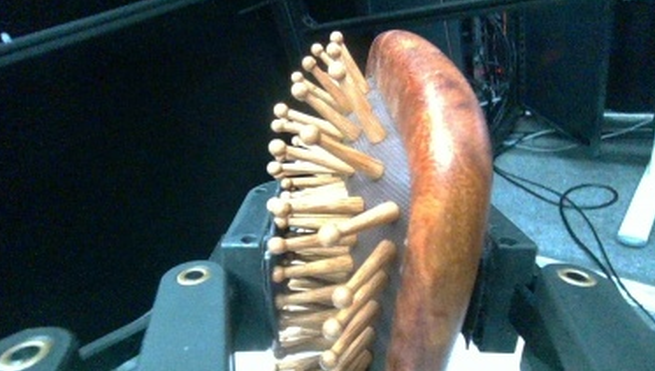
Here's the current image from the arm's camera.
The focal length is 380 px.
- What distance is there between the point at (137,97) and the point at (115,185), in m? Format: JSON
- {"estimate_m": 0.24}
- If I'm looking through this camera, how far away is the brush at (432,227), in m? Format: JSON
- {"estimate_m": 0.06}
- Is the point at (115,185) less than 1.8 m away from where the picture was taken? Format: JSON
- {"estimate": true}
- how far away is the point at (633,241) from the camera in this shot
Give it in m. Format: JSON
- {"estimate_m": 1.10}
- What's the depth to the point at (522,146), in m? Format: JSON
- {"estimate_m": 1.68}
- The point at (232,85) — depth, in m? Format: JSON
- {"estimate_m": 1.19}
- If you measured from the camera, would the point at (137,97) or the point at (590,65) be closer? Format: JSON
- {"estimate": "point at (137,97)"}
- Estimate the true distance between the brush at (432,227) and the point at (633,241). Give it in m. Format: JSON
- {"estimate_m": 1.36}
